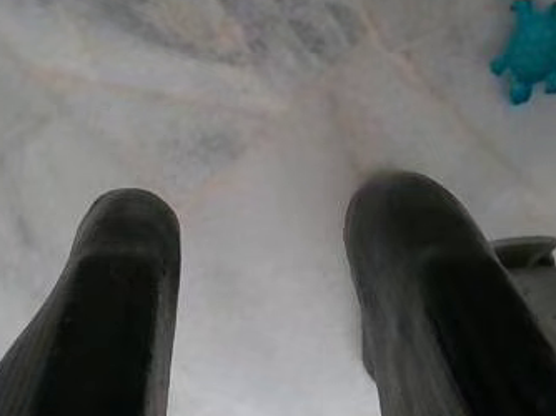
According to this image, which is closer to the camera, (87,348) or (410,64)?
(87,348)

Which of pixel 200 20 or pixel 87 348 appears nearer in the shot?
pixel 87 348

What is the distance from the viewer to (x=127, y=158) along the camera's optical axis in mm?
654

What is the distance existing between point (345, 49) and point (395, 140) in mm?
97

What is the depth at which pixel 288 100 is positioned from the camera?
64.2 cm

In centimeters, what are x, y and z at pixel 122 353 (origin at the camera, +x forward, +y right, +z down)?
(5.9, -1.4, 1.3)

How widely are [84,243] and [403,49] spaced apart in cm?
58.9

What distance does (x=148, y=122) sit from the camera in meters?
0.650

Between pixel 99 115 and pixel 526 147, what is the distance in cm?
40.1

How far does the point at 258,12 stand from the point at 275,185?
16.4cm

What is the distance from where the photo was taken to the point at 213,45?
0.643m

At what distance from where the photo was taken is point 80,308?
64 millimetres

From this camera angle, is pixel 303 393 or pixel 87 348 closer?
pixel 87 348

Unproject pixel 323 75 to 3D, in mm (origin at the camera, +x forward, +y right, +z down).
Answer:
(639, 41, -123)

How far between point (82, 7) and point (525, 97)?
421 mm

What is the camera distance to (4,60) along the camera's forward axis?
0.652 meters

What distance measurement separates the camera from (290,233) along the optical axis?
651 mm

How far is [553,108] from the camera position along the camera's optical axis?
0.631 meters

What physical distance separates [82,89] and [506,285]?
0.625m

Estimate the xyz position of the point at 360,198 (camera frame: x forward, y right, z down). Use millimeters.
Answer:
(103, 12, -1)

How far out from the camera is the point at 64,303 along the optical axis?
67 millimetres
